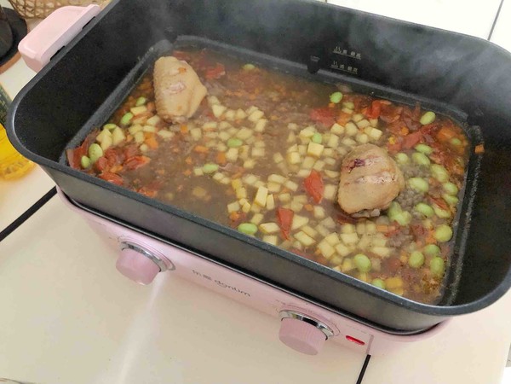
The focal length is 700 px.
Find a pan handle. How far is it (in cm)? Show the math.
Location: (54, 34)
Edge pixels: (23, 59), (96, 4)
Size in pixels = √((96 − 23)² + (59 − 4)²) = 91 px
Physical size ≈ 7.8 cm
Distance from the camera = focal length × physical size / size in pixels = 700 × 7.8 / 91 = 60.0 cm
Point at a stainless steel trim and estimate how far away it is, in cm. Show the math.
Location: (307, 320)
Edge pixels: (280, 311), (333, 332)
Size in pixels = √((333 − 280)² + (332 − 311)²) = 57 px
Physical size ≈ 4.4 cm
Distance from the camera = focal length × physical size / size in pixels = 700 × 4.4 / 57 = 54.0 cm
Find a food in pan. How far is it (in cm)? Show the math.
Location: (292, 165)
Edge pixels: (115, 113), (456, 212)
Size in pixels = √((456 − 115)² + (212 − 113)²) = 355 px
Physical size ≈ 32.8 cm
Distance from the camera = focal length × physical size / size in pixels = 700 × 32.8 / 355 = 64.7 cm
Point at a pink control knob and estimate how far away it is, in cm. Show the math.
Location: (301, 336)
Edge pixels: (280, 326), (322, 346)
Size in pixels = √((322 − 280)² + (346 − 326)²) = 47 px
Physical size ≈ 3.5 cm
Distance from the camera = focal length × physical size / size in pixels = 700 × 3.5 / 47 = 52.1 cm
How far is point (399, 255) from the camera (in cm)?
58.6
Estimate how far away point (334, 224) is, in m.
0.605
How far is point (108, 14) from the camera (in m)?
0.635
